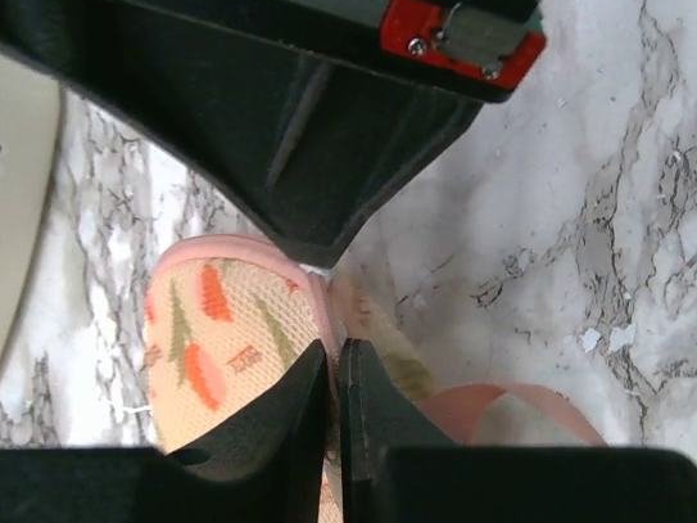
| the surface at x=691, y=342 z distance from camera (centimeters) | 19 |
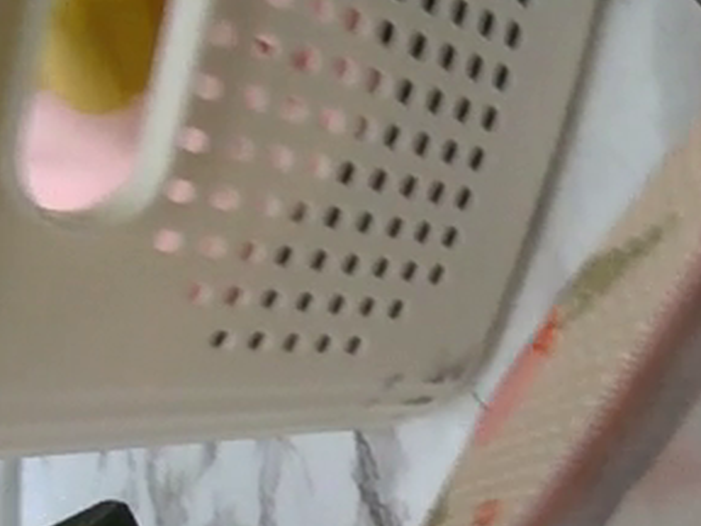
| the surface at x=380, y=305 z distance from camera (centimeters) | 26 |
